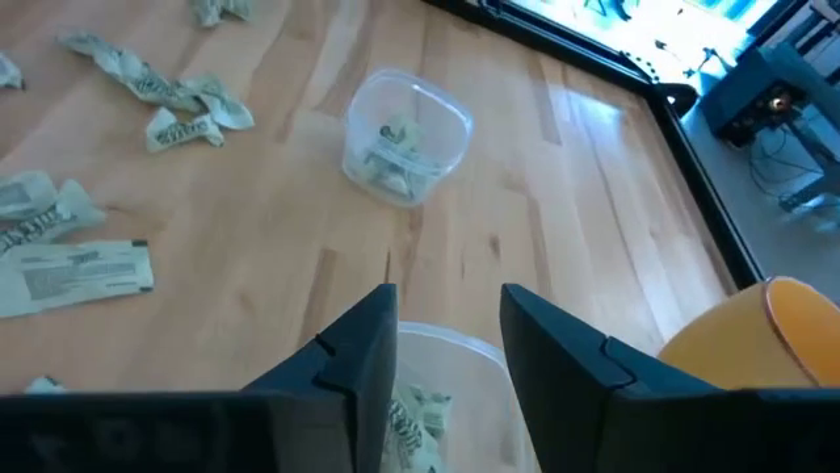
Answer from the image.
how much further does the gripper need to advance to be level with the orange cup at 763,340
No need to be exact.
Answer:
Roughly 10 centimetres ahead of the tips.
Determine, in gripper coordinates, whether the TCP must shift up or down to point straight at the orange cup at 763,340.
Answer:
Go down.
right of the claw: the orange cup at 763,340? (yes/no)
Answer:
Yes
